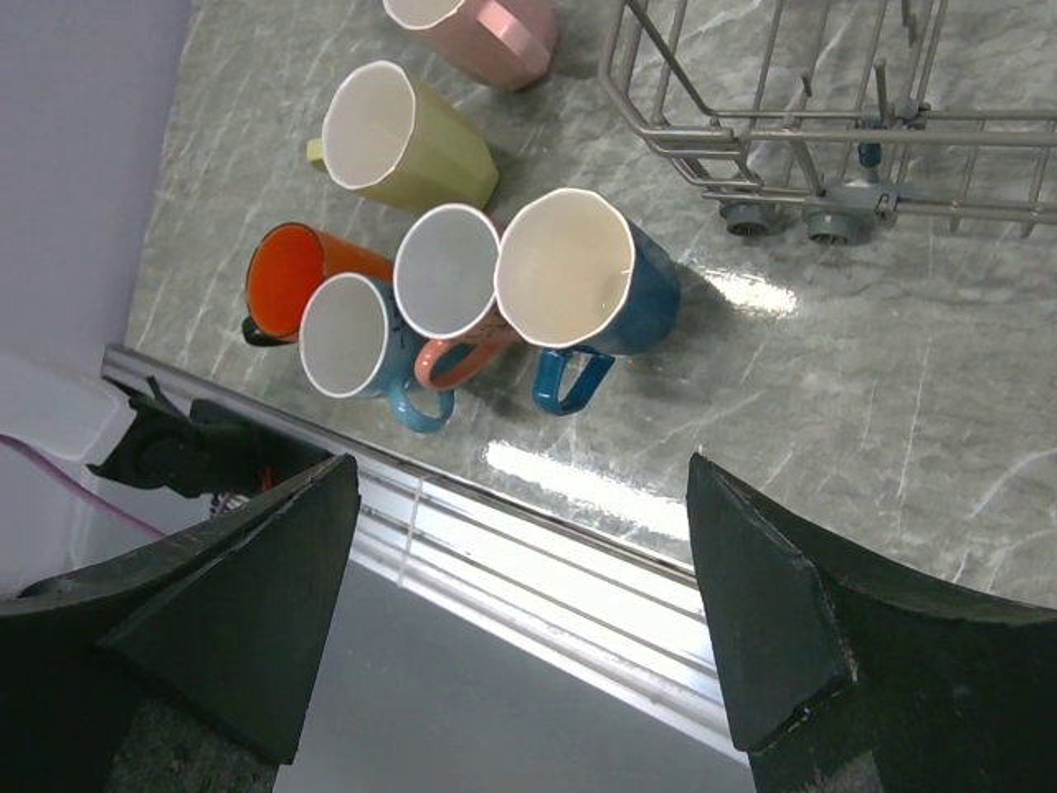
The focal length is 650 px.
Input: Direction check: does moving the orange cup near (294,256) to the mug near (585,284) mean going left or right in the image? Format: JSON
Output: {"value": "right"}
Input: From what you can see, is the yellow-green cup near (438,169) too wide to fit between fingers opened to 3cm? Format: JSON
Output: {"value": true}
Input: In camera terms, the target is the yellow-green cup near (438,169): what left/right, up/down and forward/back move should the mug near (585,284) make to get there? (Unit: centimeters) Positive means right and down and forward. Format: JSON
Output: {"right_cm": -9.3, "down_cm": -8.9, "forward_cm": 7.0}
